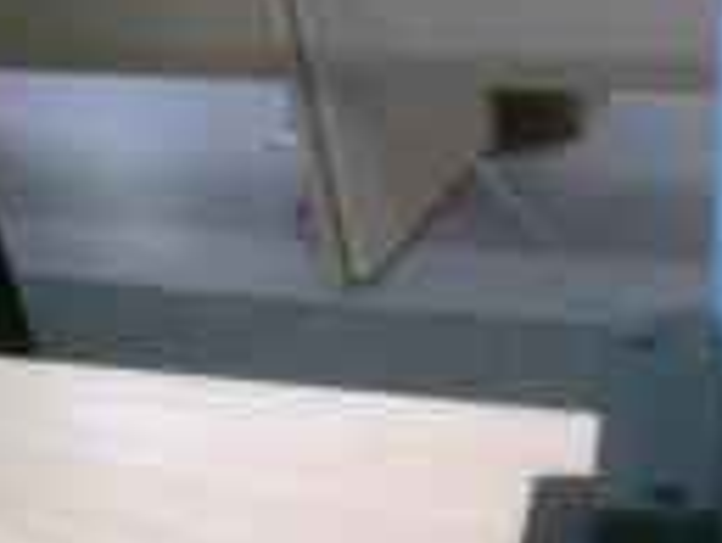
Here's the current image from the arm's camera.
Camera distance of the spot at (47, 64)?
A) 6.5 ft
B) 3.1 ft
=> A)
Work out which of the spot at (92, 450) and the spot at (528, 159) is closer to the camera.
A) the spot at (528, 159)
B) the spot at (92, 450)
=> B)
I want the one farther from the camera, the spot at (170, 232) or the spot at (226, 25).
A) the spot at (226, 25)
B) the spot at (170, 232)
=> B)
Range to the spot at (243, 131)?
A) 8.6 ft
B) 18.3 ft
C) 1.9 ft
D) 4.0 ft
=> A)
How far is the spot at (467, 473) from where the picture was taken?
A) 3.1 ft
B) 0.7 ft
C) 0.3 ft
D) 1.4 ft
=> D)
how far is the spot at (243, 131) from the spot at (528, 159) in real life
A) 1.1 ft
B) 2.1 ft
=> B)
